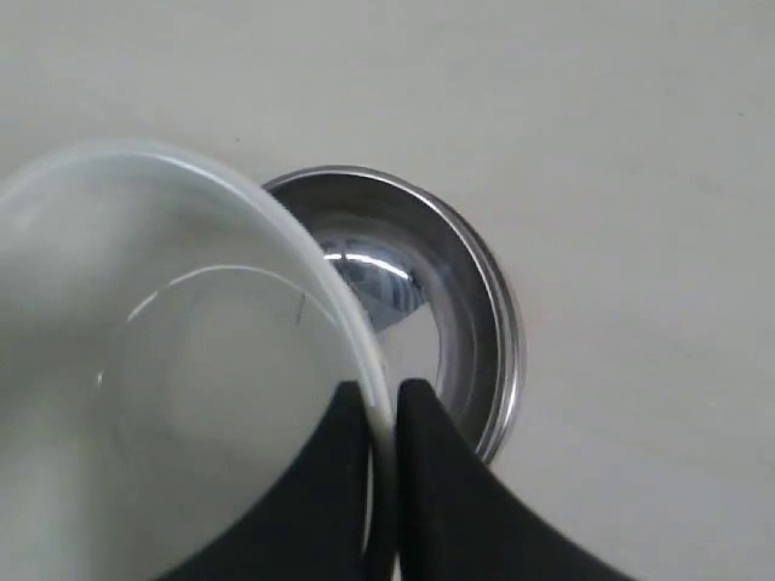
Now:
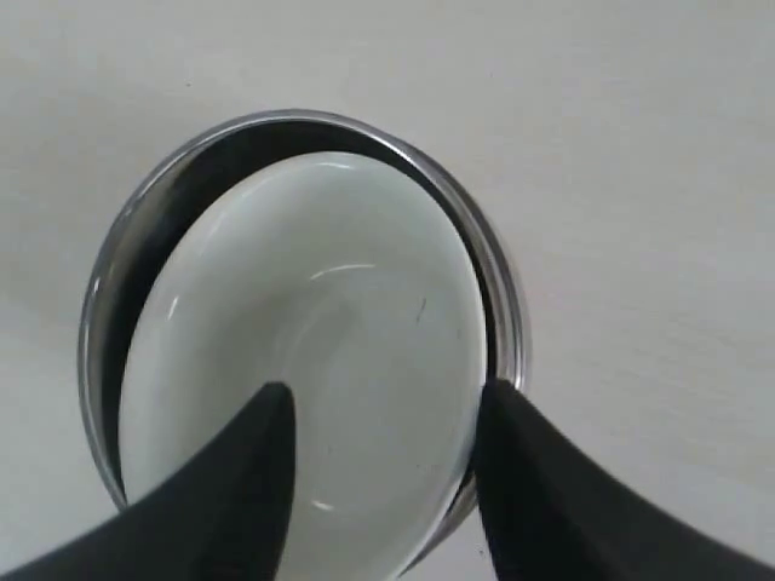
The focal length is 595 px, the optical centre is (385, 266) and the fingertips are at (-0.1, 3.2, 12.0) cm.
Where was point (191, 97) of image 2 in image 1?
[242, 149]
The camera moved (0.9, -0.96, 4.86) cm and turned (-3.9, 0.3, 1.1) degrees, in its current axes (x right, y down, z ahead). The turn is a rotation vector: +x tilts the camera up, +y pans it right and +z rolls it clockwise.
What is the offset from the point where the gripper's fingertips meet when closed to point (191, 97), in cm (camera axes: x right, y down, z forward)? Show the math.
In image 1: (242, 149)
Lens distortion: small
Without the rotation = (242, 149) rotated by (3.9, -0.3, -1.1) degrees = (234, 109)
Disparity in x = 234 - 191 = 43 px
Pixels from centre = 234 - 385 = -151 px
Depth = (focal length × move right - pixels from centre × move ahead) / disparity = (595 × 0.9 - (-151) × 4.86) / 43 = (535.5 - (-733.86)) / 43 = 1269.36 / 43 = 29.5 cm
Right of the camera = (x - centre x) × depth / focal length = (191 - 385) × 29.5 / 595 = -9.6 cm
Down from the camera = (y - centre y) × depth / focal length = (97 - 266) × 29.5 / 595 = -8.4 cm
Offset = (right, down, depth) - fingertips = (-9.6, -8.4, 29.5) - (-0.1, 3.2, 12.0) = (-9.5, -11.6, 17.5) cm
Between the fingers? no
